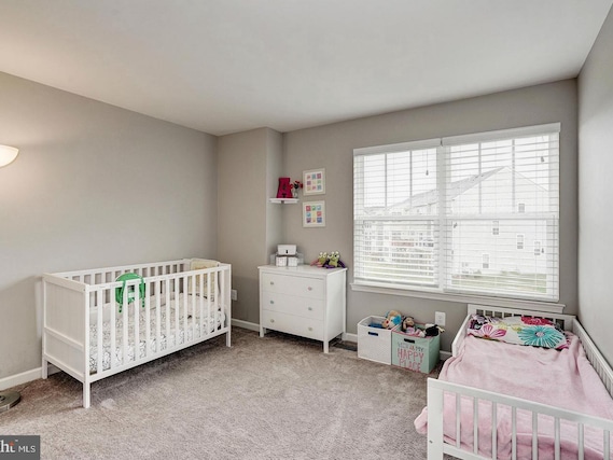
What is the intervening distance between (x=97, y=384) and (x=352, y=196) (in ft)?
8.97

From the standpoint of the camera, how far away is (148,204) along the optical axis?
134 inches

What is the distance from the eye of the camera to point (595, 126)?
1.99m

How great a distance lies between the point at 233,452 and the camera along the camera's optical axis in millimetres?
1794

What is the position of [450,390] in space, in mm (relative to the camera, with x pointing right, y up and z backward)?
(611, -679, -1398)

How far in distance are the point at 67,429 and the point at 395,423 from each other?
1.96 metres

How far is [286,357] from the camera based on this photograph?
3.08 meters

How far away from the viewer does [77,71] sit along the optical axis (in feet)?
7.90

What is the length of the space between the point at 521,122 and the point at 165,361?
3615 millimetres

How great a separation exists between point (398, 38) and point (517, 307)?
222 cm

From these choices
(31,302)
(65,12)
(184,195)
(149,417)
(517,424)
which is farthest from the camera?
(184,195)

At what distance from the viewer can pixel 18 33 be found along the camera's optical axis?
6.35ft

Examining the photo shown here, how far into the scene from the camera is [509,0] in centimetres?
162

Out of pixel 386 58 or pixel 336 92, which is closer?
pixel 386 58

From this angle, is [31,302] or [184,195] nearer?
[31,302]

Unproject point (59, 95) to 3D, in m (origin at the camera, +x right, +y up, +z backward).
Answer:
(-2.03, 1.11, -2.75)

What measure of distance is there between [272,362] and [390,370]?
103cm

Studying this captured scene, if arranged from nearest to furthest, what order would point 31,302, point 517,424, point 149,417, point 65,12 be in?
point 517,424 → point 65,12 → point 149,417 → point 31,302

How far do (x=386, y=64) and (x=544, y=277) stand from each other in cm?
202

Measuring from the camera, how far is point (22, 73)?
8.10 feet

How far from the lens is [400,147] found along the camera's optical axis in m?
3.17

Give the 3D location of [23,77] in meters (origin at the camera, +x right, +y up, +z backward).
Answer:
(-2.14, 1.15, -2.53)

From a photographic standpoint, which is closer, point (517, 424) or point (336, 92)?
point (517, 424)
